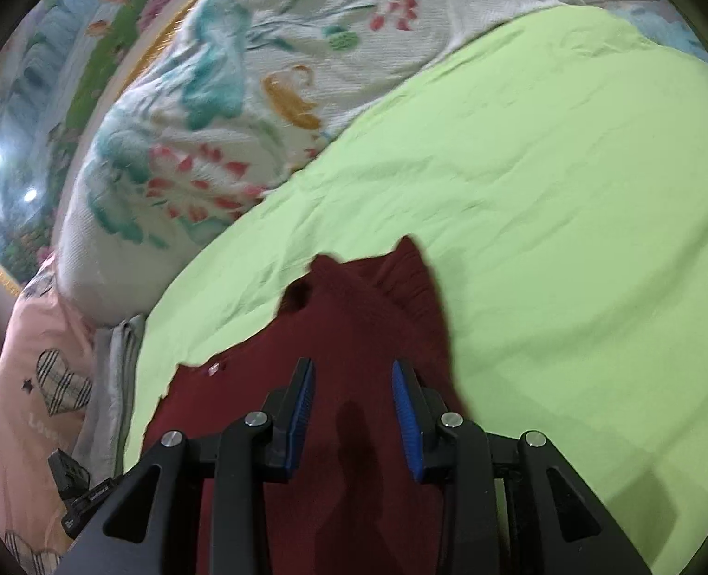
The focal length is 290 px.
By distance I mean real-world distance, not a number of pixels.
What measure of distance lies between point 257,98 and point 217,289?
0.317 m

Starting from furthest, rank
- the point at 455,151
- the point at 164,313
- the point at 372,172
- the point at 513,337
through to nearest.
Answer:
the point at 164,313 > the point at 372,172 > the point at 455,151 > the point at 513,337

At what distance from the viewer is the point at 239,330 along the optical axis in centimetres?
34.1

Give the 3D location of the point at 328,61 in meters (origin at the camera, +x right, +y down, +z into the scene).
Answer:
(-0.040, -0.361, 0.351)

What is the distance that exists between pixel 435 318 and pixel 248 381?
16.1 centimetres

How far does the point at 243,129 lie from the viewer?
0.395m

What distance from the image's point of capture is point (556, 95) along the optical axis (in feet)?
0.594

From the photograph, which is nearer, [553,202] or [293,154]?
[553,202]

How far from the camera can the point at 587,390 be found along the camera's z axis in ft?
0.288

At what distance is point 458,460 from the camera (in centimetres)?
6.0

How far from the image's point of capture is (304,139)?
418 millimetres

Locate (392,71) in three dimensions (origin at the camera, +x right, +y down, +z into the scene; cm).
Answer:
(6.2, -34.4, 36.0)

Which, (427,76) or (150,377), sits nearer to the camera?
(427,76)

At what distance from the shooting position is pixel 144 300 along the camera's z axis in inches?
22.99

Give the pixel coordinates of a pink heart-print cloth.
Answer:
(35, 395)

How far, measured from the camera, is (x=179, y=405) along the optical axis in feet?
0.935

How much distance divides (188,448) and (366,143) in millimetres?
363

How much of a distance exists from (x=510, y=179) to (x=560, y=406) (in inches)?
6.25
